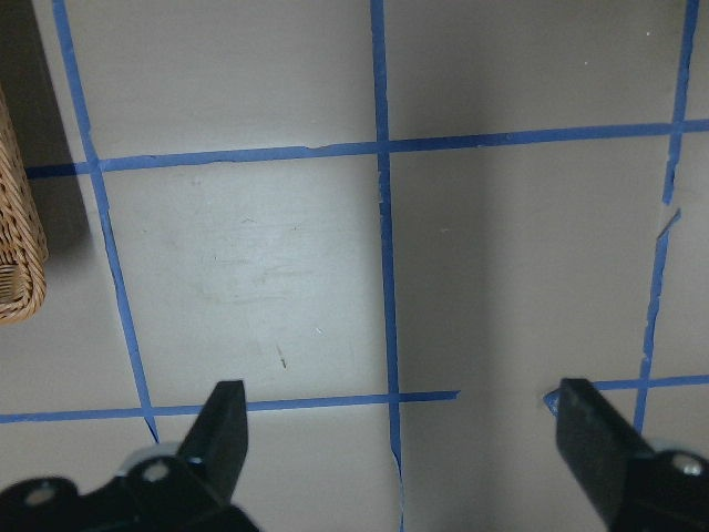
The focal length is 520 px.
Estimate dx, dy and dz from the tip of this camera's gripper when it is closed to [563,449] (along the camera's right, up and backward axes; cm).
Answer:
(4.3, -1.2, 1.9)

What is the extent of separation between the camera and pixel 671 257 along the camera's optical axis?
45.3 cm

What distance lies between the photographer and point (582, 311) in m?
0.47

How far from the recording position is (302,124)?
416 mm

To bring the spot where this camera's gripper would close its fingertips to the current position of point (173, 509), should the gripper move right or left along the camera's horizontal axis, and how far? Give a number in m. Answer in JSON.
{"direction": "left", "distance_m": 0.043}

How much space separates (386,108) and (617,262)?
24.2 cm

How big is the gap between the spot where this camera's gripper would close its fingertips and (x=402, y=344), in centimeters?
32.4

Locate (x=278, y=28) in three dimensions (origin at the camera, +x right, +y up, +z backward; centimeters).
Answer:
(-6.5, 17.9, -39.3)

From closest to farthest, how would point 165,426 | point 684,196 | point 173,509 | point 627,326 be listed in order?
point 173,509 → point 684,196 → point 627,326 → point 165,426

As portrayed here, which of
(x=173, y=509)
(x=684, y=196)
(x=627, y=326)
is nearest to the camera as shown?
(x=173, y=509)

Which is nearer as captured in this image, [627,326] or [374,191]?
[374,191]

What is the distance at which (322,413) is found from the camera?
0.50 metres

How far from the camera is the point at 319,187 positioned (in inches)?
17.05

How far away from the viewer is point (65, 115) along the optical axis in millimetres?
413

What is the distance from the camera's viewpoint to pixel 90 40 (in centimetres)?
39.6

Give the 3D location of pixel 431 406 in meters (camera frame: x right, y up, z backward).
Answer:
(0.066, -0.137, -0.502)

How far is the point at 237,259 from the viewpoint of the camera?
1.487 feet

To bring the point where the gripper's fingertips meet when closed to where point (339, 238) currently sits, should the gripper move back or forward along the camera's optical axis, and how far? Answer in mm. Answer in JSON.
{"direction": "forward", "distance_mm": 288}

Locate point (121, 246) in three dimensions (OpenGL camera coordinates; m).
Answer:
(-0.210, 0.015, -0.449)

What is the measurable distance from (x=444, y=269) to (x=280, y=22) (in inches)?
9.44

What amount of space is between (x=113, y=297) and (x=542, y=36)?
420mm

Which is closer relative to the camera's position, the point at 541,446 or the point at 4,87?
the point at 4,87

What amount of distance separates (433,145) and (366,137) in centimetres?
5.5

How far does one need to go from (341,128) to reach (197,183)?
0.421ft

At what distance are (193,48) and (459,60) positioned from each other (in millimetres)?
205

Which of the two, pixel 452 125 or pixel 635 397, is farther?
pixel 635 397

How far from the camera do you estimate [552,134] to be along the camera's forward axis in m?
0.42
